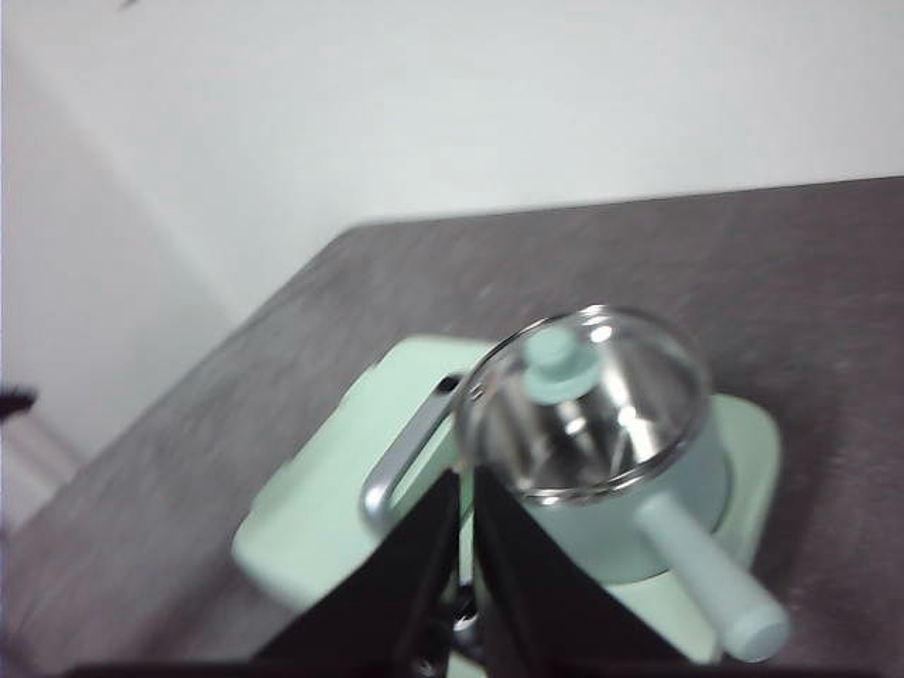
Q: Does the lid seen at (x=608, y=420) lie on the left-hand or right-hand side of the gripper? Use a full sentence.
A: Relative to the gripper, the lid seen at (x=608, y=420) is on the right.
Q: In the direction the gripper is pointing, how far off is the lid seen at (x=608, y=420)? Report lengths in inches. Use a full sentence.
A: Projected onto the approach axis, the distance from the fingertips to the lid seen at (x=608, y=420) comes to 10.1 in.
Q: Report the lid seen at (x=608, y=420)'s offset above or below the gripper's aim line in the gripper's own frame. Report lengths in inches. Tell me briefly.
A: Shift 4.9 in down.
